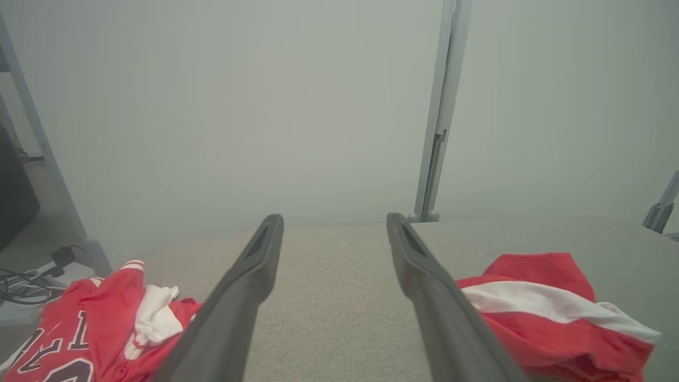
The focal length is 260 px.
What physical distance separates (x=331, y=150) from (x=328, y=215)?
0.197 meters

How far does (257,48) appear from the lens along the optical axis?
586 millimetres

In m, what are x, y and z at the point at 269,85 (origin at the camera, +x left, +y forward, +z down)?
(0.169, 0.623, -0.280)

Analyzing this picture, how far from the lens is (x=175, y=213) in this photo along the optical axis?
0.716 meters

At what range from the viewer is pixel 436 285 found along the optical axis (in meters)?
0.070

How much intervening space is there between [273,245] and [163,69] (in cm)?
68.6

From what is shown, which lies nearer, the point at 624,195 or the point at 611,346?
the point at 611,346

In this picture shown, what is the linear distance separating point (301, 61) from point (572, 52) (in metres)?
0.735

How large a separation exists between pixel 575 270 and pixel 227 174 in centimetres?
70.7

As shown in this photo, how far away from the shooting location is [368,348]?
0.270 m

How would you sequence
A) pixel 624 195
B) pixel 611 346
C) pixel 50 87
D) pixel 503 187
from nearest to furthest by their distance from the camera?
pixel 611 346
pixel 50 87
pixel 503 187
pixel 624 195

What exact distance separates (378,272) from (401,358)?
13.1cm

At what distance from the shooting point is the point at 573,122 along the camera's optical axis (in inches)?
30.42

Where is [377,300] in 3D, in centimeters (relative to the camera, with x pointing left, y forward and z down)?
(-4.8, 32.9, 12.4)

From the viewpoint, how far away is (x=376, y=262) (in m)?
0.401

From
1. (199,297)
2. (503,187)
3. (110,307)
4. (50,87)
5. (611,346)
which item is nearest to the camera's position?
(611,346)

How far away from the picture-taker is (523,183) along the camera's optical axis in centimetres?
84.8

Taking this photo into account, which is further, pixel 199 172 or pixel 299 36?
pixel 199 172

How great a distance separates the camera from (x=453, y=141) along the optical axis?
761 mm

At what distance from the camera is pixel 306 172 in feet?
2.380

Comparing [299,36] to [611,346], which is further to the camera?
[299,36]

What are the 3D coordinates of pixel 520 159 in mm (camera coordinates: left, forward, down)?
(-568, 809, -132)

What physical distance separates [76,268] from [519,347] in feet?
4.367
